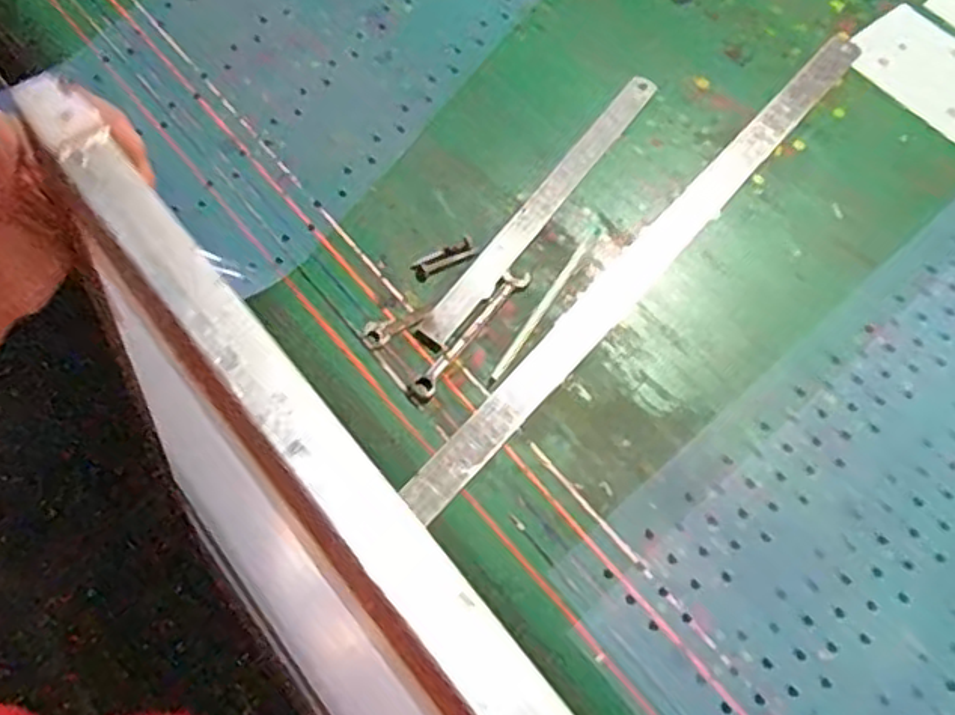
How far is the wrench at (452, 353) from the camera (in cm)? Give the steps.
Edge pixels: (523, 276), (412, 402)
Actual size parallel to the image plane: about 13.5 cm
Apparent size = sqrt((523 - 412)^2 + (402 - 276)^2) = 168 px
Focal length: about 860 px
Distance = focal length * actual size / apparent size = 860 * 13.5 / 168 = 69.1 cm
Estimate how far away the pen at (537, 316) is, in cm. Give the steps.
Edge pixels: (600, 226), (489, 386)
Actual size parallel to the image plane: about 16.0 cm
Apparent size = sqrt((600 - 489)^2 + (386 - 226)^2) = 195 px
Distance = focal length * actual size / apparent size = 860 * 16.0 / 195 = 70.6 cm
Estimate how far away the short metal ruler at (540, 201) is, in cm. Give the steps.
Edge pixels: (652, 82), (424, 343)
Actual size parallel to the image plane: about 30.1 cm
Apparent size = sqrt((652 - 424)^2 + (343 - 82)^2) = 347 px
Distance = focal length * actual size / apparent size = 860 * 30.1 / 347 = 74.6 cm
